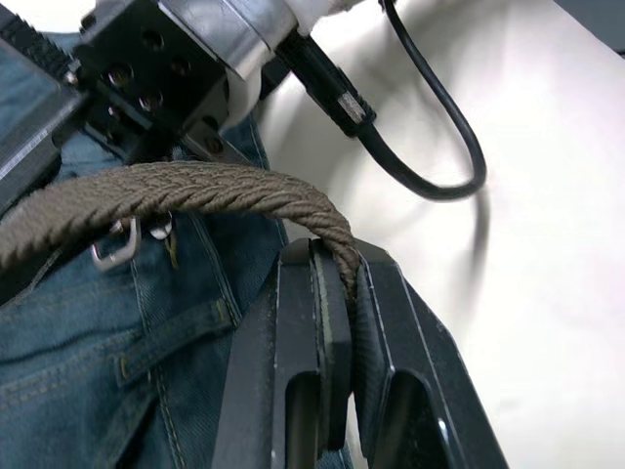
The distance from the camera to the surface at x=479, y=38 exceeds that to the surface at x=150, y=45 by 5.4 inches.
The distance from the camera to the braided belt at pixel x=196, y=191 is 2.8 inches.
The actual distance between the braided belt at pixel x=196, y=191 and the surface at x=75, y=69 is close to 2.8 inches.
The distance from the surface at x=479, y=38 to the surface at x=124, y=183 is 9.9 inches.
